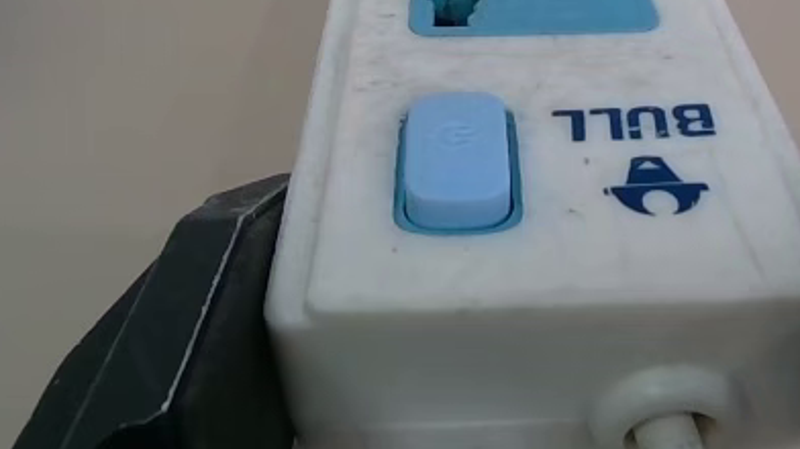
[request] Would you mind estimating how wide the blue switch located at x=454, y=166 is in centimeters? Round it. Write numbers in words.
[reply] One centimetre.
[request] camera to the power strip located at x=558, y=235 distance pls
In centimeters, please. Round it. Write numbers in words.
[reply] Eight centimetres.
[request] Say the depth of the blue switch located at x=454, y=166. In centimeters, please. Round it. Write numbers in words.
[reply] Eight centimetres.
